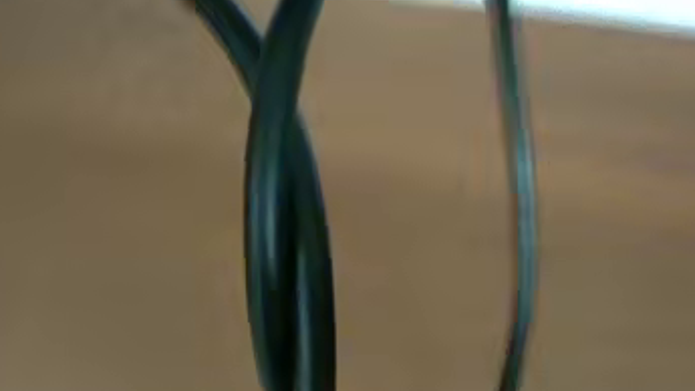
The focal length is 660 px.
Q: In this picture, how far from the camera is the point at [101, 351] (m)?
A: About 0.402 meters from the camera.
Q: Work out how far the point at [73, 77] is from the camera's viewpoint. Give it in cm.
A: Looks like 46.7 centimeters.
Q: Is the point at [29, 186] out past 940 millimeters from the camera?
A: no
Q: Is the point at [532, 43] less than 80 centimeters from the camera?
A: yes
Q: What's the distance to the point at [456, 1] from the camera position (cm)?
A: It's 48.2 centimeters away.
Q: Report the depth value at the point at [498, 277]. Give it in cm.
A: Roughly 41.5 centimeters.
